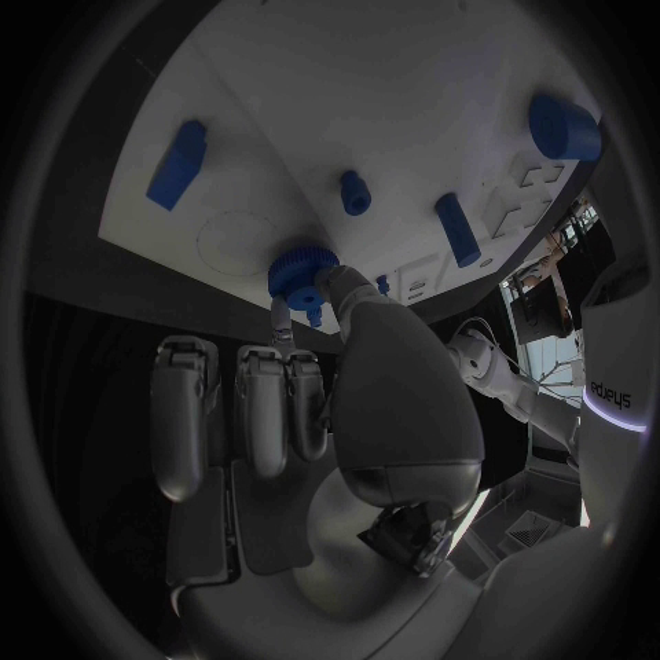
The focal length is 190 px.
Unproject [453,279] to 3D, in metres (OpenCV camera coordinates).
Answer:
(0.209, -0.065, 0.258)

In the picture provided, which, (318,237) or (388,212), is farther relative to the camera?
(318,237)

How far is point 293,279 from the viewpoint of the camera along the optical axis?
0.14 meters

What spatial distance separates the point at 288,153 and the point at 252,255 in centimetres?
8.1

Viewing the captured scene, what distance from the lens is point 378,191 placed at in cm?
8.8

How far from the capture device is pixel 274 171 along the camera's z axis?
79mm

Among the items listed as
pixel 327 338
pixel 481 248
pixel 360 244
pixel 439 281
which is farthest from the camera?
pixel 327 338

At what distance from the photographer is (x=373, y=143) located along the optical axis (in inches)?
2.49

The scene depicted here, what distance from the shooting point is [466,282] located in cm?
29.4

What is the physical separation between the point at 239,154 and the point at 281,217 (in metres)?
0.04

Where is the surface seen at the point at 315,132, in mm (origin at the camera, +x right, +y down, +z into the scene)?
(-4, -61, 56)

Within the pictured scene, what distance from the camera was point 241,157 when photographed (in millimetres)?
67

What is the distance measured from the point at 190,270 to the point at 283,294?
8.0cm

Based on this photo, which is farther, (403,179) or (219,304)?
(219,304)

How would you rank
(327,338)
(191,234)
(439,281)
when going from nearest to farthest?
(191,234)
(439,281)
(327,338)

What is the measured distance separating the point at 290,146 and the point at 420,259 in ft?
0.59

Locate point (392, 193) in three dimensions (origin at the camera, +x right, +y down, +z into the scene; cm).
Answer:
(3.8, -6.2, 9.0)

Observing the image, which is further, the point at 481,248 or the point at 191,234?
the point at 481,248

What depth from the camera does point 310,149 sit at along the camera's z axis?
0.202 feet

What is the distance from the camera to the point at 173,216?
0.08 metres

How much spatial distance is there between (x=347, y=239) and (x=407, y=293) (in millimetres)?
176

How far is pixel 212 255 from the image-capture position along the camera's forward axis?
11.6cm
